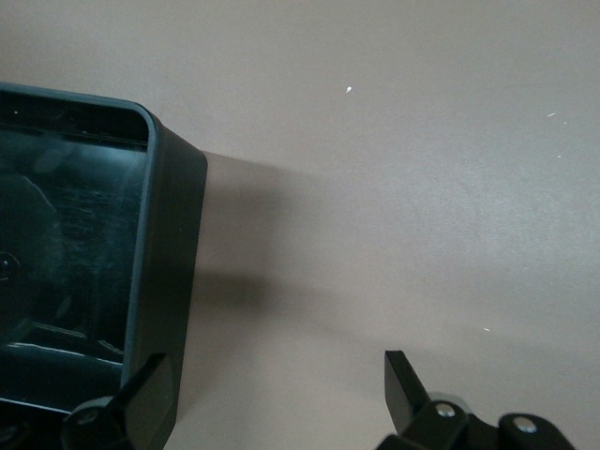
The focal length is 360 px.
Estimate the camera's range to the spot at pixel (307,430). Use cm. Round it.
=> ~27 centimeters
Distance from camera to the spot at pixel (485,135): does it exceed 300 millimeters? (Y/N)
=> N
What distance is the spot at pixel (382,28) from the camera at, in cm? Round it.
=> ~24 centimeters
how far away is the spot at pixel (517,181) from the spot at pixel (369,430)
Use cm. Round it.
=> ~21 centimeters
